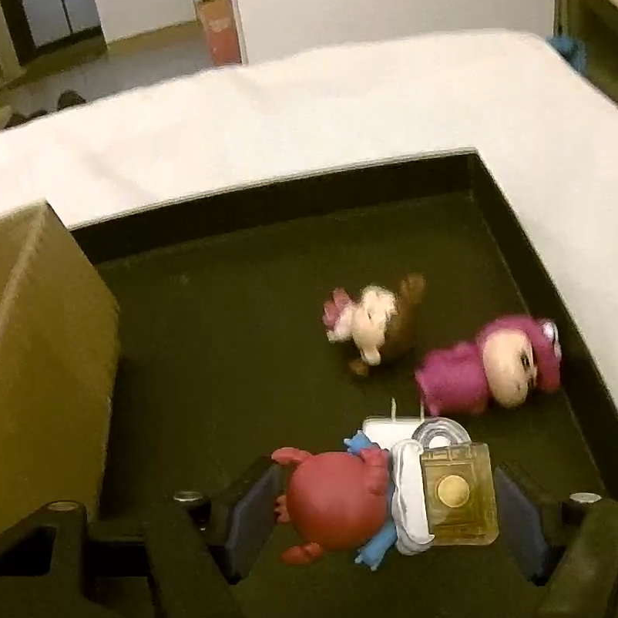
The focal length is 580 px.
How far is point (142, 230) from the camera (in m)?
0.32
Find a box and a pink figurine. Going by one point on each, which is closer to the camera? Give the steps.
Box: pixel (23, 413), depth ≈ 16.4 cm
Pink figurine: pixel (511, 357), depth ≈ 22.8 cm
Compare the depths: 16.4 < 22.8
Closer to the camera: box
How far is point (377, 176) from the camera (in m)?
0.33
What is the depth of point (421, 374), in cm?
23.8
